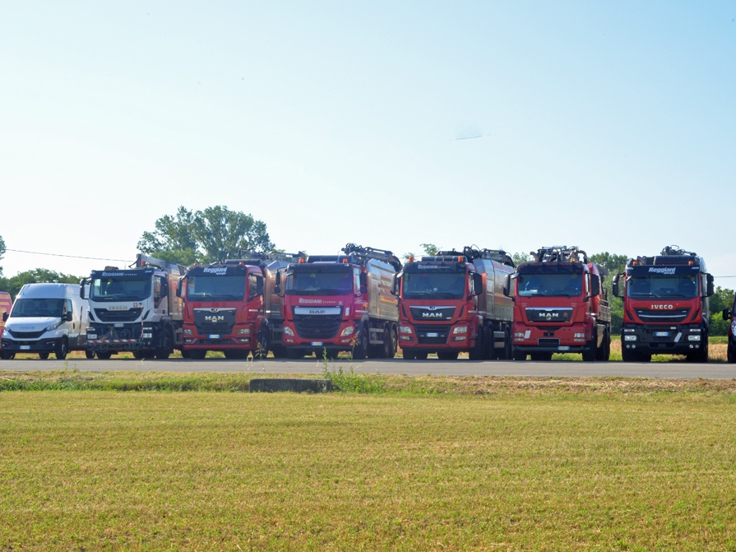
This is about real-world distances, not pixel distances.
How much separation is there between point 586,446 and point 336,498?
3667 millimetres

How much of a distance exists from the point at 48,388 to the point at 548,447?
1161 cm

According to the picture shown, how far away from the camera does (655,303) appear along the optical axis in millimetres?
30510

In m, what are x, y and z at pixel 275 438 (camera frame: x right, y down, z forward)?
(-0.97, 1.71, 10.82)

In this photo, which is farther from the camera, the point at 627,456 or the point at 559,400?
the point at 559,400

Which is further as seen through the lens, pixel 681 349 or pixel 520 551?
pixel 681 349

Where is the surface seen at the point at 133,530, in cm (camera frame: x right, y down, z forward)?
(-148, 161, 646)

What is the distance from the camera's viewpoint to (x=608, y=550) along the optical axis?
19.8ft

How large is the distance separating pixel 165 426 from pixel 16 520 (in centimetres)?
511

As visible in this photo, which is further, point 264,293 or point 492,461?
point 264,293

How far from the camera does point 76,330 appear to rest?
3796 centimetres

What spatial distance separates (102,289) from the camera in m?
34.2

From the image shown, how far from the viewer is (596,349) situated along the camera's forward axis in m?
32.6

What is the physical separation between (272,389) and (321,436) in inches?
289

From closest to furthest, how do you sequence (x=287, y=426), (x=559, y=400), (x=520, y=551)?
(x=520, y=551) < (x=287, y=426) < (x=559, y=400)

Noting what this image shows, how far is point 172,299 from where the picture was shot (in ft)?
118

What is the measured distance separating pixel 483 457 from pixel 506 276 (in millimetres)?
29945

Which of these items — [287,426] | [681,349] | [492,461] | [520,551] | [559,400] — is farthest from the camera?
[681,349]

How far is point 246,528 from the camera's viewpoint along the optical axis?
21.3ft

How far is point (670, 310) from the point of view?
99.7 feet

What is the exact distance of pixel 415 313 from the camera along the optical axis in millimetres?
32608

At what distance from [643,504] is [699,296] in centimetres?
2437

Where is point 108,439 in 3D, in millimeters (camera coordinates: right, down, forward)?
(-2694, 1702, 10634)
